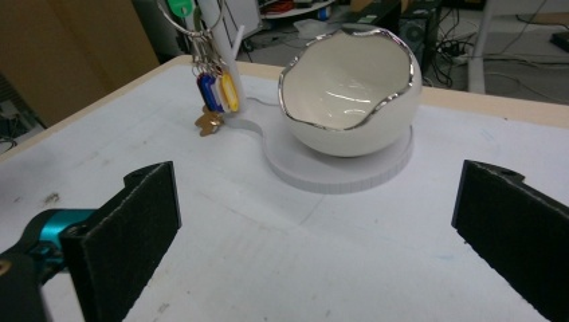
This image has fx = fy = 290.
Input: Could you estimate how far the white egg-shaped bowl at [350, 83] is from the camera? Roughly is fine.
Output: Depth: 33 centimeters.
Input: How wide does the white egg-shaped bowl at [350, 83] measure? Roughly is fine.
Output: roughly 13 centimeters
